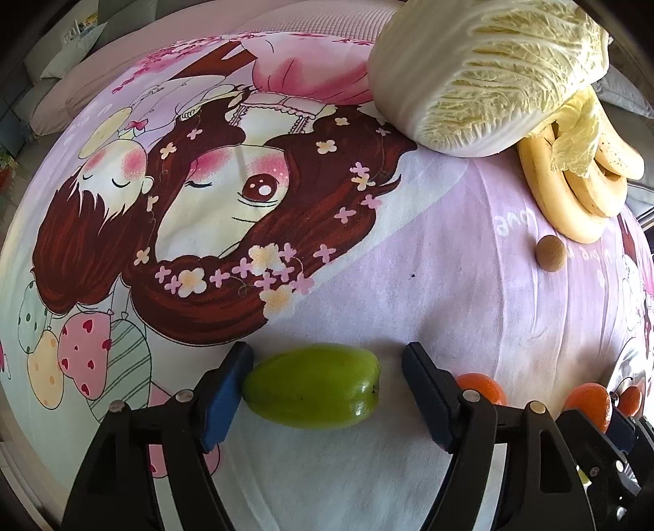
Comparing the point at x=158, y=110 and the point at x=528, y=344, the more distant object is the point at x=158, y=110.
Comparing the point at x=476, y=213 and the point at x=172, y=381, the more distant object is the point at x=476, y=213.
Comparing the point at x=119, y=209 and the point at x=334, y=406, the more distant object is the point at x=119, y=209.
A straight line from the point at x=119, y=209 to the point at x=158, y=110 would be 9 cm long.
